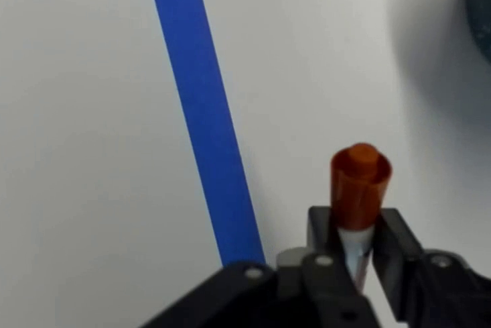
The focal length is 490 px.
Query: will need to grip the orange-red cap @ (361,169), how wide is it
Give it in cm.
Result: 1.6
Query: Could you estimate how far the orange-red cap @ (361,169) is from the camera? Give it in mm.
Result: 145
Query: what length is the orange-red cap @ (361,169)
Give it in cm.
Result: 2.8
